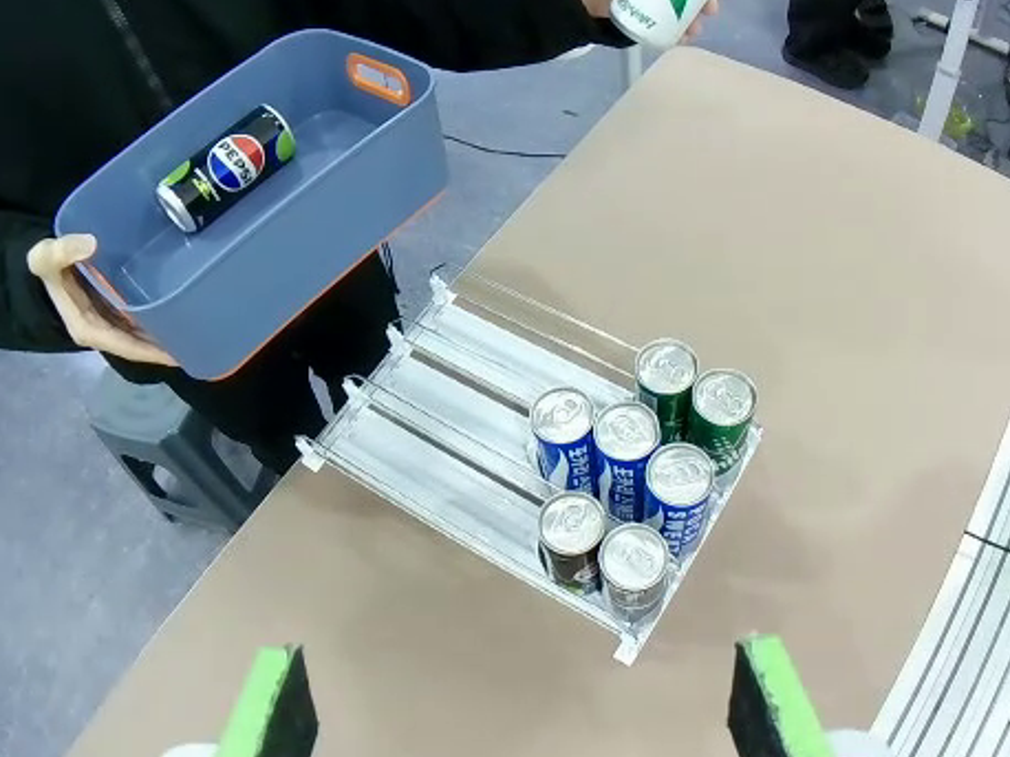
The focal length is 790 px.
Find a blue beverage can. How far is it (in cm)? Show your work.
Location: (561, 416)
Opposite edges: (536, 446), (595, 439)
Size in pixels = √((595 − 536)² + (446 − 439)²) = 59 px
Actual size ≈ 4.7 cm
Distance from the camera = focal length × actual size ÷ size in pixels = 790 × 4.7 ÷ 59 = 62.9 cm
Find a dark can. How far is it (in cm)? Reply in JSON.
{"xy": [219, 173], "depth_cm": 58.2}
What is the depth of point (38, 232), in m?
0.55
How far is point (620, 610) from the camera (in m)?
0.61
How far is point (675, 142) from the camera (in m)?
0.94
